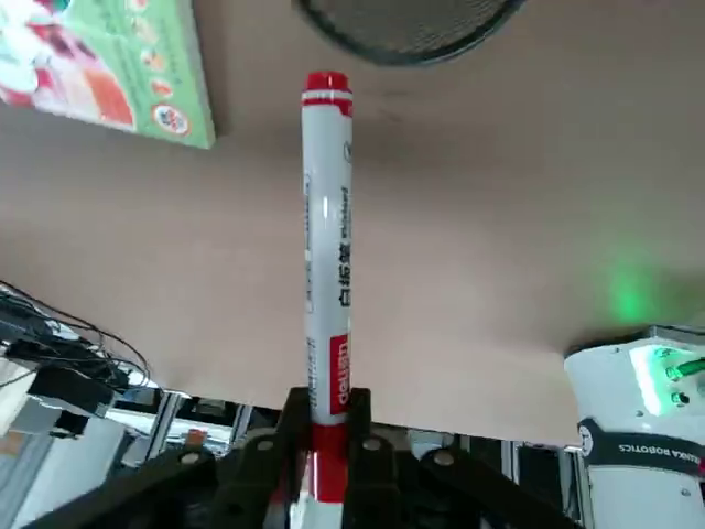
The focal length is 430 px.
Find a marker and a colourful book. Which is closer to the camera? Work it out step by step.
Marker: pixel (326, 99), depth ~ 11.5 cm
Colourful book: pixel (111, 63), depth ~ 28.4 cm
Depths: 11.5 < 28.4
Answer: marker
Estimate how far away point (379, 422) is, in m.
1.149
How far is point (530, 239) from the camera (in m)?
0.394
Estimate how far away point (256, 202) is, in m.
0.411
